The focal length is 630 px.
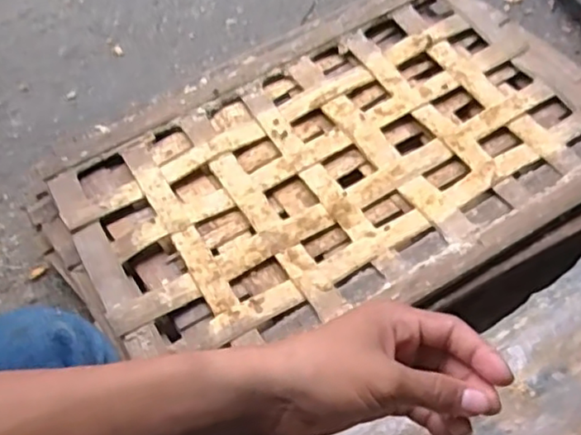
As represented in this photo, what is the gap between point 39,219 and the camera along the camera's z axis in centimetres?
65.3

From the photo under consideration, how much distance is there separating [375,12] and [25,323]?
0.543 meters

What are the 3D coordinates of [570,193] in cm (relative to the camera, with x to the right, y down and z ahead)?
(26.0, -2.1, 60.2)

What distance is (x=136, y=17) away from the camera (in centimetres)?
98.7

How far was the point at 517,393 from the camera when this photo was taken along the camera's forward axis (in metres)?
0.478

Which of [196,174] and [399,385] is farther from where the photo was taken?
[196,174]

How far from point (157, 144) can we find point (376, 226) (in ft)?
0.809

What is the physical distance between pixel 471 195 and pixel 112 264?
1.128 feet

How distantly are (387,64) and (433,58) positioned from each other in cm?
5.8

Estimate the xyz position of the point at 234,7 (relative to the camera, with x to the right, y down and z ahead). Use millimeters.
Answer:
(-85, -314, 978)

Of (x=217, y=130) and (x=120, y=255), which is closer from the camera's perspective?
(x=120, y=255)

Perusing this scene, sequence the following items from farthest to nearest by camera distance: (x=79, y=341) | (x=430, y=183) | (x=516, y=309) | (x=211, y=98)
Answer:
(x=211, y=98)
(x=430, y=183)
(x=516, y=309)
(x=79, y=341)

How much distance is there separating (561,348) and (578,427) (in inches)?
2.45

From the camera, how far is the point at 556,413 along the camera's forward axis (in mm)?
473

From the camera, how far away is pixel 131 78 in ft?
2.902

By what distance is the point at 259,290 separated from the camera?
0.563m

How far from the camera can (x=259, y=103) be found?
2.304 feet

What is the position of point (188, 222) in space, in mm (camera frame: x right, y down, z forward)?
(-96, 5, 598)

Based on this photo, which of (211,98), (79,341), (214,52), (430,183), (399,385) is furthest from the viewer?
(214,52)

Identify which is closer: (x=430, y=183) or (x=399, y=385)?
(x=399, y=385)

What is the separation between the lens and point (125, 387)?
1.110 feet

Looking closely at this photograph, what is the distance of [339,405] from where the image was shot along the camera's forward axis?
334 mm

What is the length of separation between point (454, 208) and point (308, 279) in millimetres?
158
